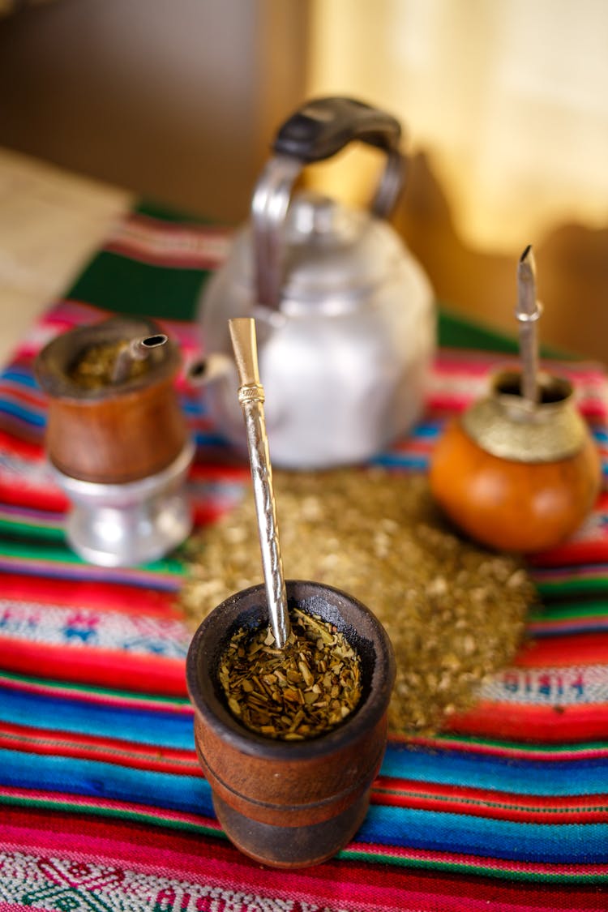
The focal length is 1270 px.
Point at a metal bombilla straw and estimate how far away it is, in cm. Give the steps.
Position in the image: (261, 473)
Endpoints: (241, 318), (283, 646)
Apparent span = √((283 - 241)² + (646 - 318)²) = 331 px
Actual span ≈ 14.1 cm
Distance from the camera = focal length · actual span / apparent span = 1270 · 14.1 / 331 = 54.1 cm
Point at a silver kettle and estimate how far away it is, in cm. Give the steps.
Position in the image: (323, 303)
Endpoints: (318, 467), (329, 97)
Apparent span = √((329 - 318)² + (467 - 97)²) = 370 px
Actual span ≈ 21.4 cm
Distance from the camera = focal length · actual span / apparent span = 1270 · 21.4 / 370 = 73.5 cm
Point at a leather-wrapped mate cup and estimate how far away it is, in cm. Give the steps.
Position in the image: (290, 774)
Endpoints: (287, 867), (293, 580)
Apparent span = √((293 - 287)² + (867 - 580)²) = 287 px
Actual span ≈ 12.0 cm
Distance from the camera = focal length · actual span / apparent span = 1270 · 12.0 / 287 = 53.1 cm
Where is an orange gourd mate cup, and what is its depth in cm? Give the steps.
Position in the image: (517, 466)
Endpoints: (484, 542), (557, 378)
Apparent span = √((557 - 484)² + (542 - 378)²) = 180 px
Actual span ≈ 9.7 cm
Distance from the camera = focal length · actual span / apparent span = 1270 · 9.7 / 180 = 68.4 cm
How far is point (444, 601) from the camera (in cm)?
67.3
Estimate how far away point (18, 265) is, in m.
0.937
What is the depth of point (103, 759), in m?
0.608
